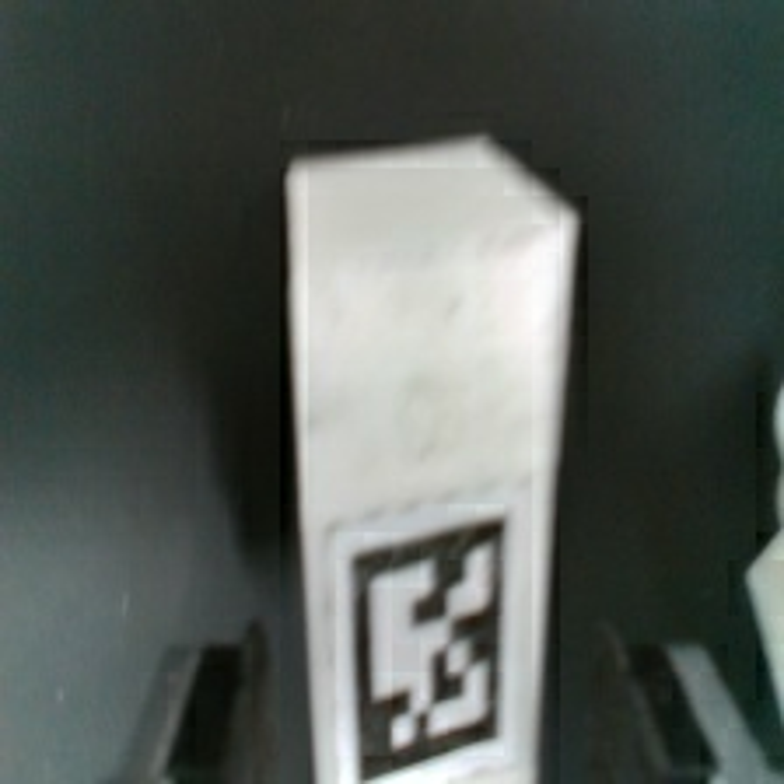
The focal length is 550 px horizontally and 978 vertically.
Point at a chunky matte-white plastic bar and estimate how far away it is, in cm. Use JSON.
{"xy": [432, 285], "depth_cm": 5.8}
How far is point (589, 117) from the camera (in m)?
0.092
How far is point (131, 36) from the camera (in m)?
0.075
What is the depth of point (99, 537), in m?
0.090
